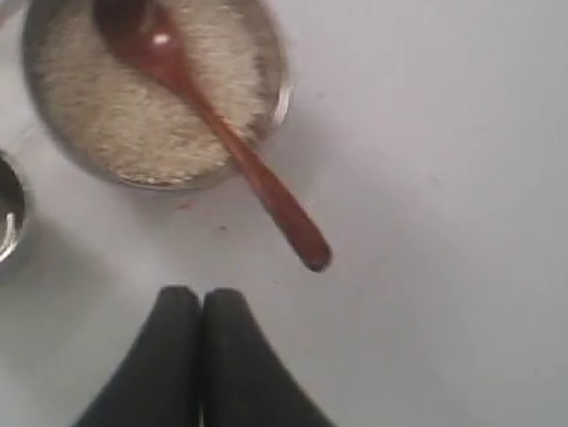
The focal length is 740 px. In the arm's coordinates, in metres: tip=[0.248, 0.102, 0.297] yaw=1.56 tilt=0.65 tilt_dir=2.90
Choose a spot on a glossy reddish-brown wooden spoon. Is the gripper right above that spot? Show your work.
Glossy reddish-brown wooden spoon: pixel (137, 29)
Where the gripper would land: (94, 379)
Offset right in the image: about 0.010 m
Offset up in the image: about 0.183 m
Image right, in the arm's axes = (cos(yaw), sin(yaw)) = (cos(1.56), sin(1.56)) = (0.011, 1.000)
Image up, in the arm's axes = (-sin(yaw), cos(yaw)) = (-1.000, 0.011)
Move = offset right * image right + offset up * image up = 0.010 * (0.011, 1.000) + 0.183 * (-1.000, 0.011) = (-0.183, 0.012) m
Goal = tip + move = (0.248, 0.102) + (-0.183, 0.012) = (0.065, 0.114) m
Length of the move = sqrt((-0.183)^2 + 0.012^2) = 0.183 m
Lined up (within 0.02 m)? 0.183 >= 0.02, so no
